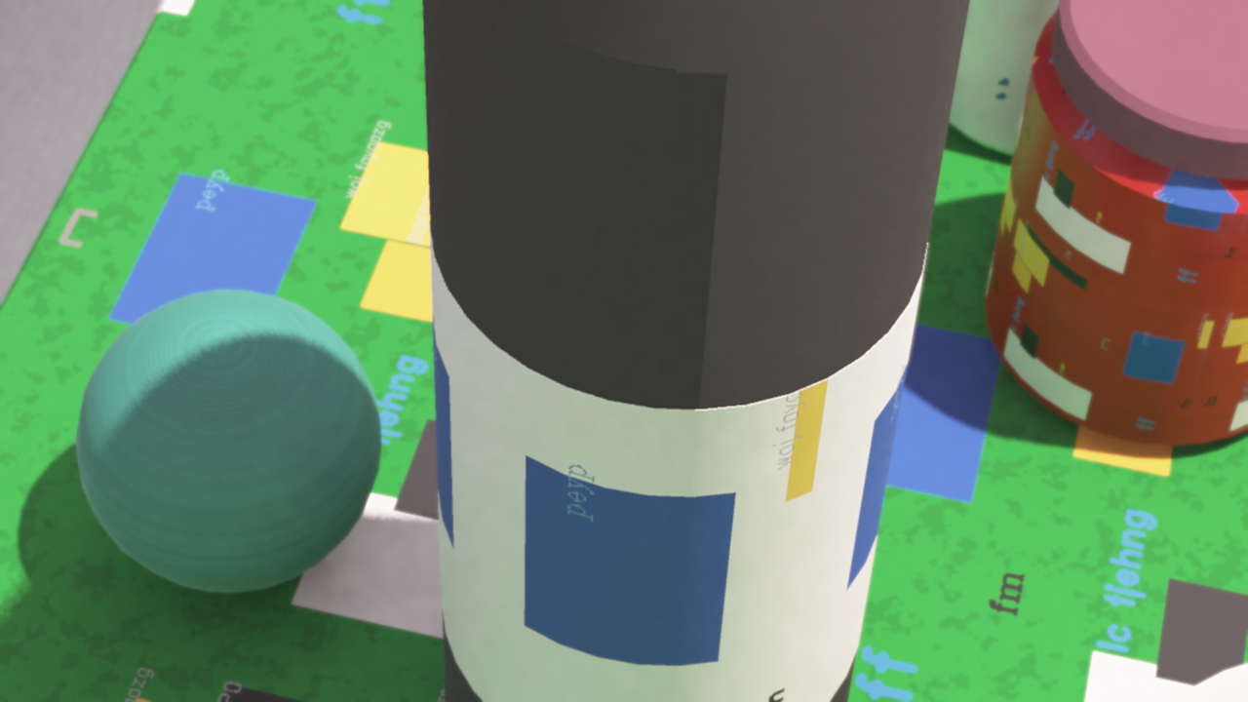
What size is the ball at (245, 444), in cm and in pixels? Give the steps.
True span ≈ 6.5 cm
Endpoints: (80, 413), (378, 469)
Span in pixels = √((378 - 80)² + (469 - 413)²) = 303 px
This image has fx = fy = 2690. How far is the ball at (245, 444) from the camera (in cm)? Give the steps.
Distance = focal length · true span / span in pixels = 2690 · 6.5 / 303 = 57.7 cm
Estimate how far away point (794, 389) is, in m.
0.450
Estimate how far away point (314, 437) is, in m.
0.569
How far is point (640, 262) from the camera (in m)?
0.421
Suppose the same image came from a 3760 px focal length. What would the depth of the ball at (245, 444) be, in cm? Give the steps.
Distance = focal length · true span / span in pixels = 3760 · 6.5 / 303 = 80.7 cm
